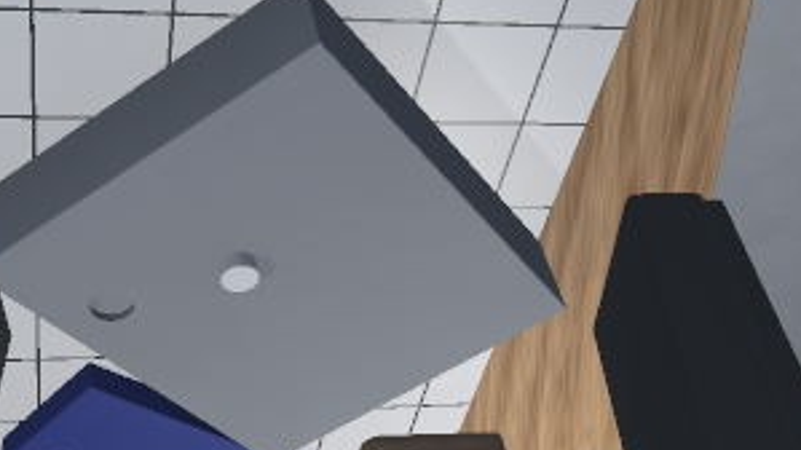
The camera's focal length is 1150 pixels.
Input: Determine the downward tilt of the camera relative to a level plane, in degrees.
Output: approximately 42°
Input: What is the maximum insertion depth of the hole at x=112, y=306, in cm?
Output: approximately 0.4 centimeters
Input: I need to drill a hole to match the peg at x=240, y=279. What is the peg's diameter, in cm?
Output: approximately 1.5 centimeters
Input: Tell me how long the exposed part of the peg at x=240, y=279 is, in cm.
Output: approximately 0.8 centimeters
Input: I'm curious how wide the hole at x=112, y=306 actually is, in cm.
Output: approximately 1.8 centimeters
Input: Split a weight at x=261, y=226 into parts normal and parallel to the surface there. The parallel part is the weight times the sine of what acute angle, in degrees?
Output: approximately 0°
